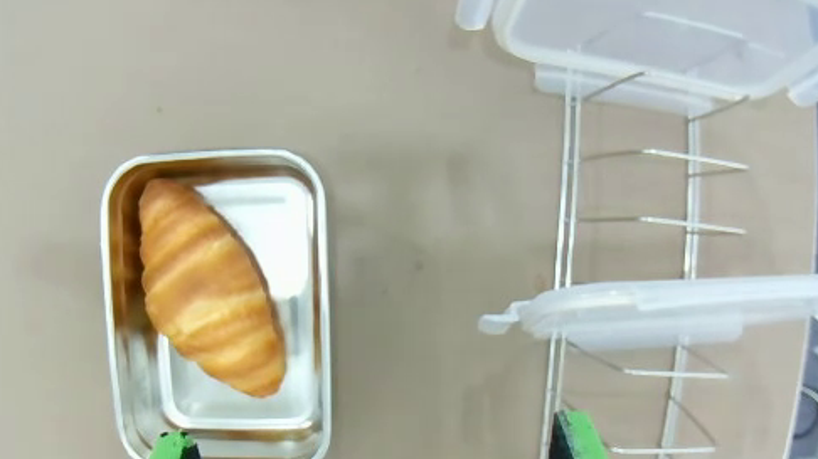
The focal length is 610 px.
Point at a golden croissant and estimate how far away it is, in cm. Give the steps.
Pixel: (206, 290)
Edge pixels: (167, 180), (237, 389)
Span in pixels = √((237 - 167)² + (389 - 180)²) = 220 px
Real span ≈ 13.2 cm
Distance = focal length × real span / span in pixels = 610 × 13.2 / 220 = 36.6 cm
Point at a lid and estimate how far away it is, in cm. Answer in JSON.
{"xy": [699, 4], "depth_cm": 24.3}
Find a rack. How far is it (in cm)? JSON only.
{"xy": [689, 364], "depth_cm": 38.5}
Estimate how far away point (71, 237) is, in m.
0.38
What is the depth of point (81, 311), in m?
0.39
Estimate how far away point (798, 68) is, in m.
0.28
